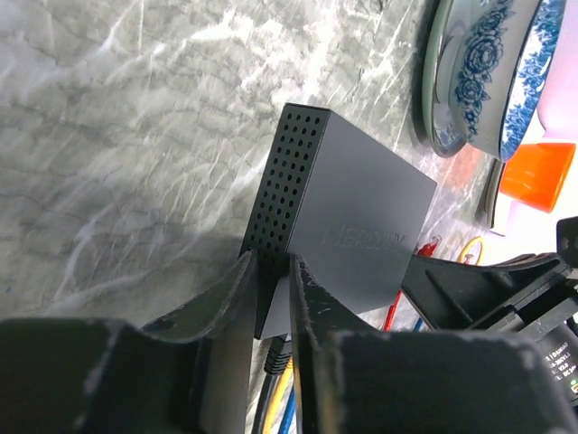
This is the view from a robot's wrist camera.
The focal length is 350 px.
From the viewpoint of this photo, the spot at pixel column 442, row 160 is 33.7 cm away.
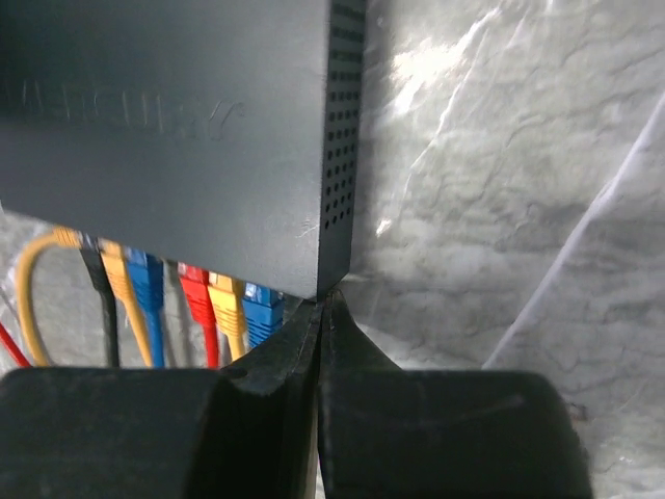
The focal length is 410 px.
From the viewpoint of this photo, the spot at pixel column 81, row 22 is 12.6 cm away.
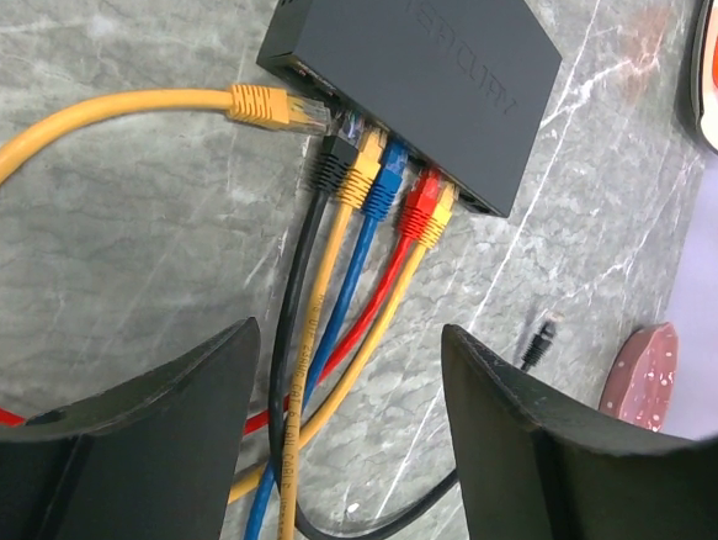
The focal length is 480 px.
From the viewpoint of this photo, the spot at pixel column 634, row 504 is 4.8 cm away.
